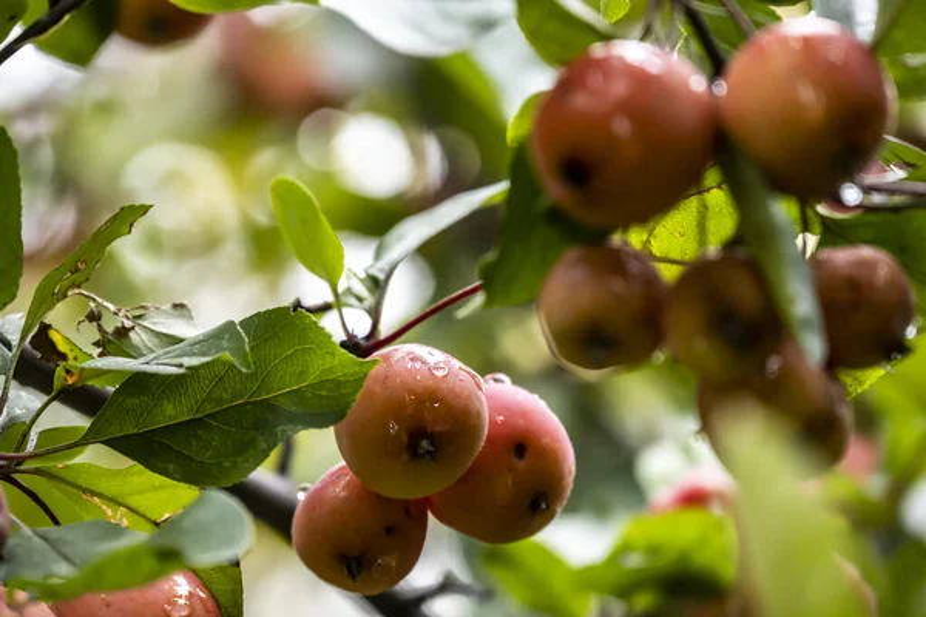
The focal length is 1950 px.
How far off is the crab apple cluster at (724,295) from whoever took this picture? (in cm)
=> 28.8 cm
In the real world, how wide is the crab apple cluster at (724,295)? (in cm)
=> 6.5 cm
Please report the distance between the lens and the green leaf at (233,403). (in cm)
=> 35.3 cm
